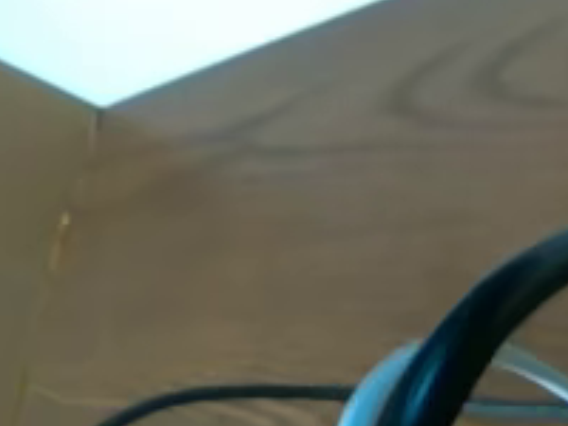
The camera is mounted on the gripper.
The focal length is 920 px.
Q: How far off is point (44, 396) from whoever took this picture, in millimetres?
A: Estimated at 976 mm.
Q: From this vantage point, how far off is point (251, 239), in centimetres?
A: Estimated at 78.7 cm.
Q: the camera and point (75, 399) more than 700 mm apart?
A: yes
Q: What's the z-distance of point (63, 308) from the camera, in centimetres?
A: Roughly 101.0 cm from the viewpoint.
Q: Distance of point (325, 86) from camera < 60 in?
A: yes
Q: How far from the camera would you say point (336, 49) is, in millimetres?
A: It's roughly 787 mm from the lens.
